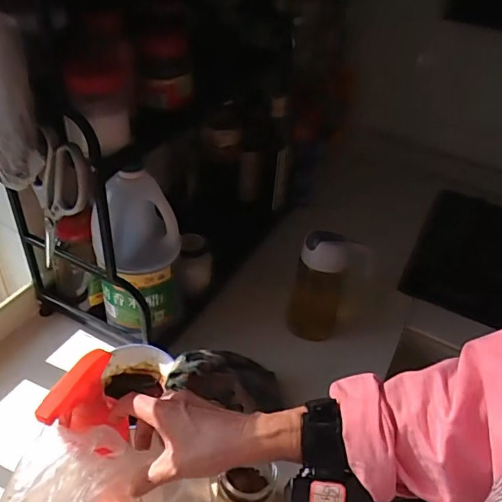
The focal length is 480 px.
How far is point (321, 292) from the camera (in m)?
0.720
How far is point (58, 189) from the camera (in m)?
0.567
